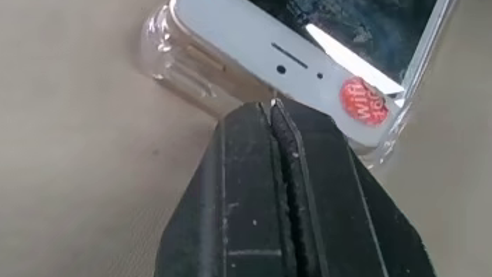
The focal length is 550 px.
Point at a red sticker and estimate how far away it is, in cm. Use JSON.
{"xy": [364, 102], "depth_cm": 12.8}
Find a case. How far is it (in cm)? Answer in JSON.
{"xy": [189, 67], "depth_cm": 12.6}
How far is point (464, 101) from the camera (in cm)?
14.2
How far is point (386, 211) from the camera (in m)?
0.07
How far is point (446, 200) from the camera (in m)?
0.12
